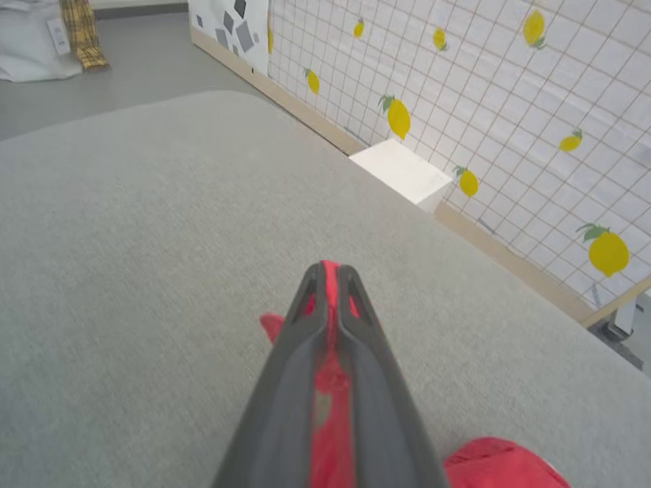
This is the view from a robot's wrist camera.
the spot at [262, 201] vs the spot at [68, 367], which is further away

The spot at [262, 201]

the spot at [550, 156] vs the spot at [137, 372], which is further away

The spot at [550, 156]

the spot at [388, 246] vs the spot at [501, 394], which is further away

The spot at [388, 246]

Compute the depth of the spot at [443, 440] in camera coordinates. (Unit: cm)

24.5 centimetres

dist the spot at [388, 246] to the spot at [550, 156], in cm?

55.0 centimetres

